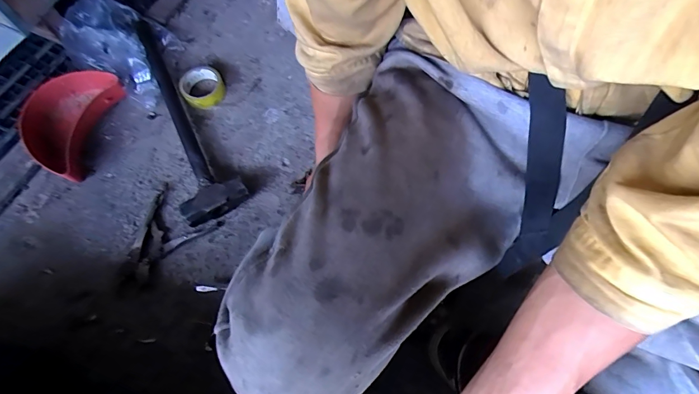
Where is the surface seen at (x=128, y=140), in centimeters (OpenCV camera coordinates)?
(-50.5, -13.0, 87.1)

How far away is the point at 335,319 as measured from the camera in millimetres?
242

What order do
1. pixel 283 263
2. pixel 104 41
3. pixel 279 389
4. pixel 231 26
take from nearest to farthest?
pixel 279 389 < pixel 283 263 < pixel 104 41 < pixel 231 26

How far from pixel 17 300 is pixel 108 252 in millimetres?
183

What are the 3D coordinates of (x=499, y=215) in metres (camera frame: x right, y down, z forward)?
(0.170, 0.021, 0.433)

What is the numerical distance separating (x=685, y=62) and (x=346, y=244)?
0.22 m

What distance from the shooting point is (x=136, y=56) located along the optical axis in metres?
0.83

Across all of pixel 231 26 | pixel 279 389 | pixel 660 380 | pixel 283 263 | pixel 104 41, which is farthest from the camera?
pixel 231 26

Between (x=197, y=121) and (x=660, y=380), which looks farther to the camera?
(x=197, y=121)

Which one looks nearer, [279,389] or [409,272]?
[279,389]

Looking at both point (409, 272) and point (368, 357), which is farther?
point (409, 272)

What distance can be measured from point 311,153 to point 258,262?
0.60m

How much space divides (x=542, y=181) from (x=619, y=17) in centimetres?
21.9

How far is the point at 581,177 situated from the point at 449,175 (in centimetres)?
14.9

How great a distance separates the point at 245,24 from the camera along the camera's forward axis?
978 millimetres

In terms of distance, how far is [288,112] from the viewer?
2.923 feet

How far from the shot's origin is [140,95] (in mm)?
823

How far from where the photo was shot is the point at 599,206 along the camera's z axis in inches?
11.28

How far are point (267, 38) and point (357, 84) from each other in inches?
24.47

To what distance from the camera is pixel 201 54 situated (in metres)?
0.94

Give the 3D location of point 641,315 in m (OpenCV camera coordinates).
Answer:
(0.199, 0.081, 0.259)

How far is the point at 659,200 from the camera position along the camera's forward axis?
235mm

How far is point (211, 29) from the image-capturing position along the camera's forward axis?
97.0 centimetres
